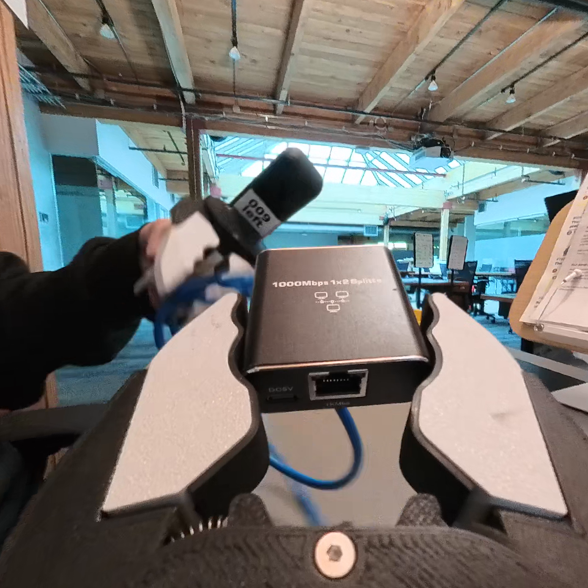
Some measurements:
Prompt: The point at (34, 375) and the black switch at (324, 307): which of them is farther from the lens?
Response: the point at (34, 375)

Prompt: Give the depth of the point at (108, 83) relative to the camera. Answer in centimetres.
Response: It's roughly 508.8 centimetres from the lens.

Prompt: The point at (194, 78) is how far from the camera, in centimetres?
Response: Roughly 508.1 centimetres.

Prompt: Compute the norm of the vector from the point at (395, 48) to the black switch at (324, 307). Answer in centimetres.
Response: Roughly 501.3 centimetres in a straight line.

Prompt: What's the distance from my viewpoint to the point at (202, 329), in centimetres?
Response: Roughly 10.8 centimetres.

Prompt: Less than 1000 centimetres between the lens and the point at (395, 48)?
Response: Yes

